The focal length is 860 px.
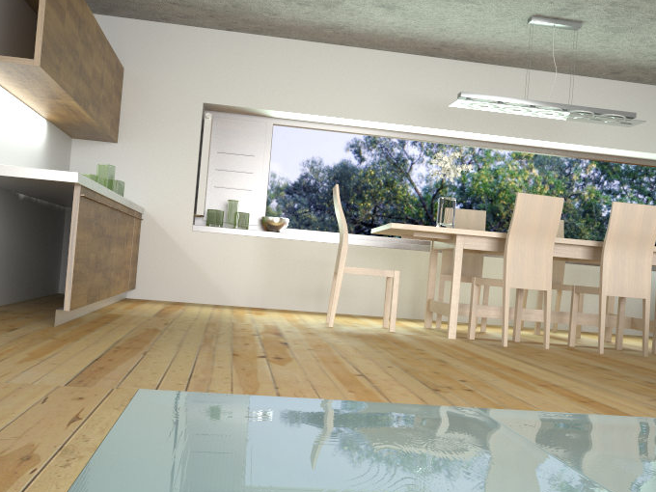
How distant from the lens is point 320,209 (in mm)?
8250

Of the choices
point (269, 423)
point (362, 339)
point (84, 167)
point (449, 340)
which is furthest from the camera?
point (84, 167)

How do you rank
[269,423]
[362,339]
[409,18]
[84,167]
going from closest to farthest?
[269,423], [362,339], [409,18], [84,167]

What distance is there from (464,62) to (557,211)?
2.79 meters

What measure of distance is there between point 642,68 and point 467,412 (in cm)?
581

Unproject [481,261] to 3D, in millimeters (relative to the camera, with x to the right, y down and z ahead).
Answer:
(1312, 136, 7225)

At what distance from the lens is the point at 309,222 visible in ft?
27.0

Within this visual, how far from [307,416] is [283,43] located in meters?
5.81

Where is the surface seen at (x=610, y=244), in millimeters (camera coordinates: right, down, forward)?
(1893, -10, 5636)

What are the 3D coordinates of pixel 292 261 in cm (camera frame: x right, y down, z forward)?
(-32, 14, 778)

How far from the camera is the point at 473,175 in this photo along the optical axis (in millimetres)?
8419

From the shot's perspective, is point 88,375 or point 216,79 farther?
point 216,79

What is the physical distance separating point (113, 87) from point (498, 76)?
11.5 ft

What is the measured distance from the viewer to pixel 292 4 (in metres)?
6.75

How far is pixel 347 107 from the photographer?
7.85m

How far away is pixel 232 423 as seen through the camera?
228 centimetres

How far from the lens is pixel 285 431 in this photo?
2231 millimetres

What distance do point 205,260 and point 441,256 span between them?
85.2 inches

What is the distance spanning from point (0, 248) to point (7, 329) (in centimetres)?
147

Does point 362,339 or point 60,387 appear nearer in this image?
point 60,387

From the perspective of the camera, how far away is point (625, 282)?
5650mm

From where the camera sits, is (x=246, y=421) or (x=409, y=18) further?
(x=409, y=18)

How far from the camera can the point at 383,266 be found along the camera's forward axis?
7.88 m
